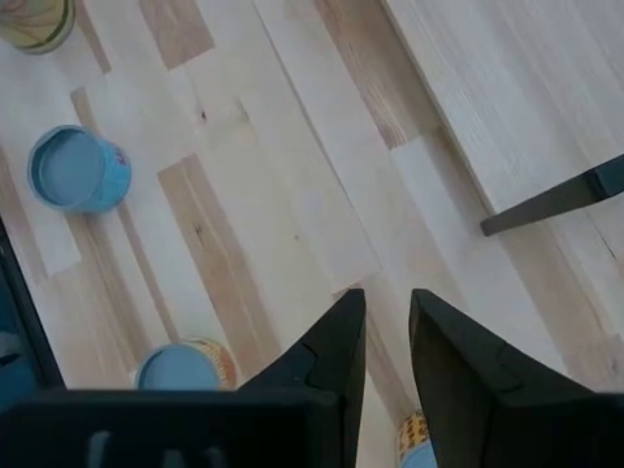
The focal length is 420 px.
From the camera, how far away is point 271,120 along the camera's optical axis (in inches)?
13.59

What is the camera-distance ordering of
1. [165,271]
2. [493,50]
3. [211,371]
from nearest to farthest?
1. [493,50]
2. [211,371]
3. [165,271]

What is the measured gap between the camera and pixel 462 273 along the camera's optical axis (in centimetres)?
30.5

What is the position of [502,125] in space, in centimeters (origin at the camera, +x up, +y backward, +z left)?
(7.0, -26.4, -12.3)

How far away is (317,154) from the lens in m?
0.335

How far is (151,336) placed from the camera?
1.149ft

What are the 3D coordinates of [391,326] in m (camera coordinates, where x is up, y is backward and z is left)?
(-0.069, -0.313, -0.060)

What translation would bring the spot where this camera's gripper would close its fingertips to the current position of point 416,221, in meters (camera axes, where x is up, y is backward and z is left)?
(0.029, -0.208, -0.059)

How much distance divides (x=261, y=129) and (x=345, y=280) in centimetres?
13.8

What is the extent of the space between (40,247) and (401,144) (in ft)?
1.022

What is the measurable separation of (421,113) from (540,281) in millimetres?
153

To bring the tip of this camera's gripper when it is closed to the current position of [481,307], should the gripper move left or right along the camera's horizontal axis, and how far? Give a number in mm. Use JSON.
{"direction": "right", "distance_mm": 104}

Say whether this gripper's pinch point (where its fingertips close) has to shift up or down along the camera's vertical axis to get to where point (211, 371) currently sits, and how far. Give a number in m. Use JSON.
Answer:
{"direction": "down", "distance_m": 0.077}

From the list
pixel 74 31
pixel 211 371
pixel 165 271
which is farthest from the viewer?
pixel 74 31

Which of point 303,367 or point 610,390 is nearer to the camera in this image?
point 303,367

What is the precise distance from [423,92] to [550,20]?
0.315 ft

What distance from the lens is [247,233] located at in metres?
0.341

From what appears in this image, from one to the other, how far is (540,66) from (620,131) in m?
0.065

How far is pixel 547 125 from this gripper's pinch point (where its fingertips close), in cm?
21.8

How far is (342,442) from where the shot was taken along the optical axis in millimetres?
59

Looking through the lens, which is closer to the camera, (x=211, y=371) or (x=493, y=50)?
(x=493, y=50)

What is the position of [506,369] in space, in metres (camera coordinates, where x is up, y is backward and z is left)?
(-0.021, -0.063, -0.030)

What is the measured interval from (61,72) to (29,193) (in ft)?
0.356

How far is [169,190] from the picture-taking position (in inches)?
14.08

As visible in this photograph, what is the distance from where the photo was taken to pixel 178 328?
1.136 ft

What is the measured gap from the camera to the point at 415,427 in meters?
0.280

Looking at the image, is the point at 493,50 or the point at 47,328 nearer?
the point at 493,50
